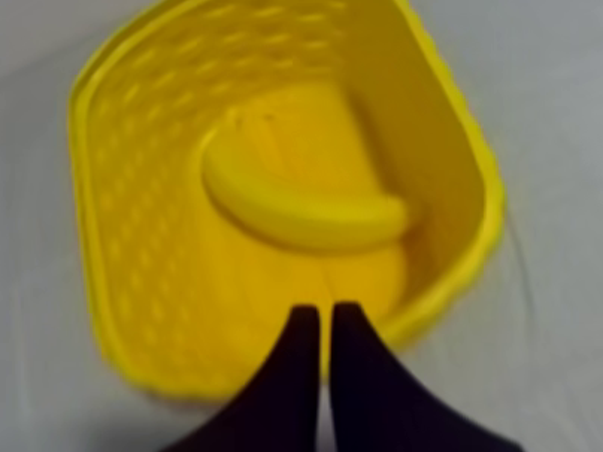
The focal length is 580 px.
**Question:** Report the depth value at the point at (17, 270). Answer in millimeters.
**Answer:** 428

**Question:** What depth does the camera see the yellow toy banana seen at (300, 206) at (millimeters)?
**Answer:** 348

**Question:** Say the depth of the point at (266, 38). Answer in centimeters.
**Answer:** 35.9

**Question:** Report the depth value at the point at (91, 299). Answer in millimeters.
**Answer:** 257

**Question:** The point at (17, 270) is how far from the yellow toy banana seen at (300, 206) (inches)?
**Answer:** 9.8

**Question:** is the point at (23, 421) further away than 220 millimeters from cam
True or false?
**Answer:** True

